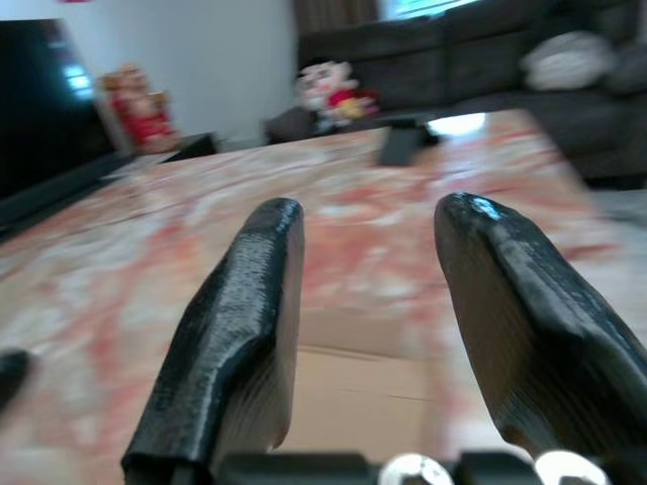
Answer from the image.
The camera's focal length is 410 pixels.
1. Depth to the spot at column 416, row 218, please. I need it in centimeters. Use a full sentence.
The estimated depth of the spot at column 416, row 218 from the camera is 44.2 cm.
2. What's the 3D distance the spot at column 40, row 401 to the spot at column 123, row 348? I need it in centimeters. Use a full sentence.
A straight line from the spot at column 40, row 401 to the spot at column 123, row 348 would be 6.7 cm long.
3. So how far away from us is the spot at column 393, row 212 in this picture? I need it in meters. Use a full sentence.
The spot at column 393, row 212 sits 0.467 m from the camera.
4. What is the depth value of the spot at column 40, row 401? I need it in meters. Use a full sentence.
Relative to the camera, the spot at column 40, row 401 sits at a depth of 0.318 m.
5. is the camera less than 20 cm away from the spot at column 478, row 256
Yes.
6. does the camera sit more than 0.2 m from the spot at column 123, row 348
Yes.
